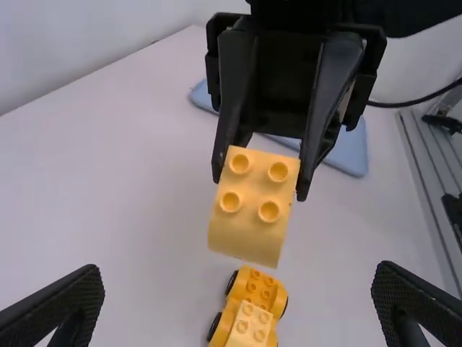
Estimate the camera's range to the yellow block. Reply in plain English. The estimated depth of the yellow block from the camera is 113mm.
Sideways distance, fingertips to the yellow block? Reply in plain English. Laterally, the yellow block lies away from the gripper tips by 7mm right.
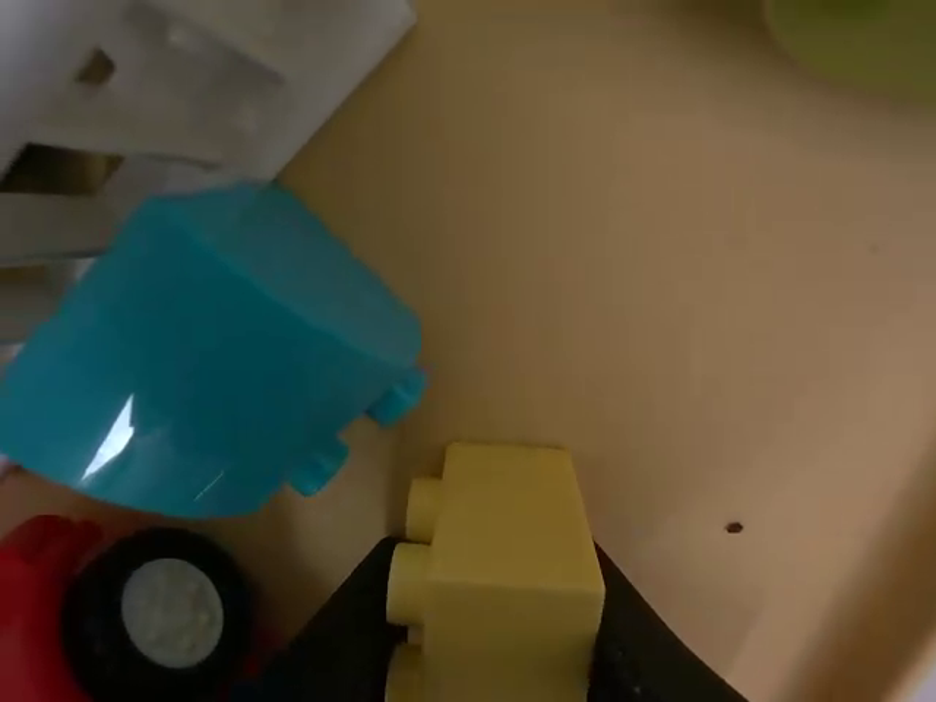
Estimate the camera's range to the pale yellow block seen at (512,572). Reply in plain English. The estimated depth of the pale yellow block seen at (512,572) from the camera is 63mm.
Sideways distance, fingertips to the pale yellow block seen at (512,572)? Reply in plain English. Laterally, the pale yellow block seen at (512,572) lies away from the gripper tips by 3mm right.
